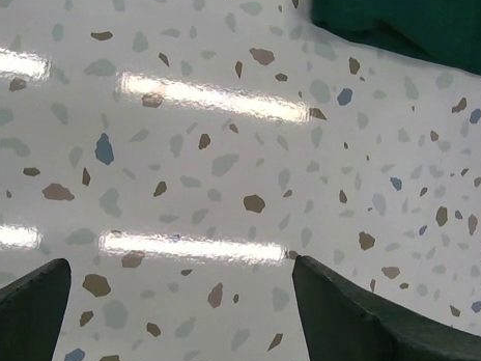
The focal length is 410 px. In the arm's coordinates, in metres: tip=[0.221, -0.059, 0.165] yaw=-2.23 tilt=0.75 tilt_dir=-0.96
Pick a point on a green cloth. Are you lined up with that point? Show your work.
Green cloth: pixel (448, 4)
Where the gripper would land if lowered vertically: (134, 201)
Gap right in the image ≈ 0.243 m
Gap up in the image ≈ 0.152 m
Image right, in the arm's axes = (cos(yaw), sin(yaw)) = (cos(-2.23), sin(-2.23)) = (-0.612, -0.790)
Image up, in the arm's axes = (-sin(yaw), cos(yaw)) = (0.790, -0.612)
Move = gap right × image right + gap up × image up = 0.243 × (-0.612, -0.790) + 0.152 × (0.790, -0.612) = (-0.029, -0.285) m
Target = tip + move = (0.221, -0.059) + (-0.029, -0.285) = (0.192, -0.344) m
Length of the move = √((-0.029)² + (-0.285)²) = 0.286 m
Lined up (within 0.02 m)? 0.286 ≥ 0.02, so no
